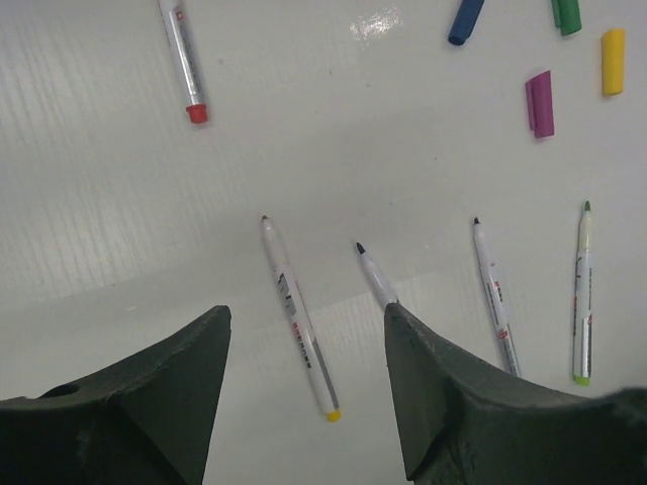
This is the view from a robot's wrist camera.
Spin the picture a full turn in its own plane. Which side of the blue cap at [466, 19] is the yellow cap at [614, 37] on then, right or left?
Right
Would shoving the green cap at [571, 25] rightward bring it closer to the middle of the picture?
No
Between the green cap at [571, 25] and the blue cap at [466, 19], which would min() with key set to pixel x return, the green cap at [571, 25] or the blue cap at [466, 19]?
The blue cap
